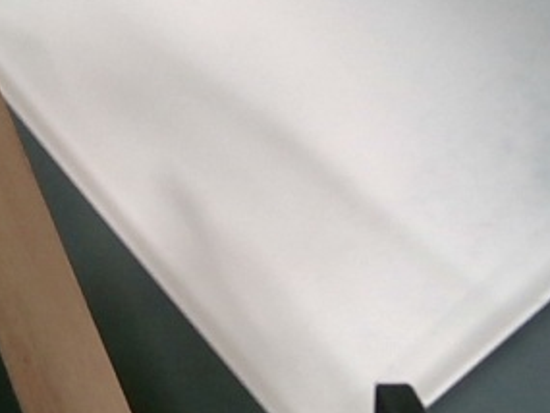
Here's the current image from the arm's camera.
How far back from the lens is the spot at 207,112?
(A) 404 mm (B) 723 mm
A

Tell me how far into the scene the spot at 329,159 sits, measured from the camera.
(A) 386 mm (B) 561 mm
A

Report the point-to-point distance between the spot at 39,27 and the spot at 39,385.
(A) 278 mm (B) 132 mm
A

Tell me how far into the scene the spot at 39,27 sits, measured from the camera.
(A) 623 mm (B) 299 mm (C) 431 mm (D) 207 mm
C

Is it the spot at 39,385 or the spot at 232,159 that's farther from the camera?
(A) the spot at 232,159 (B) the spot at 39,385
A

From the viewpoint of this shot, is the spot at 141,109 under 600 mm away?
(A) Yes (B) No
A

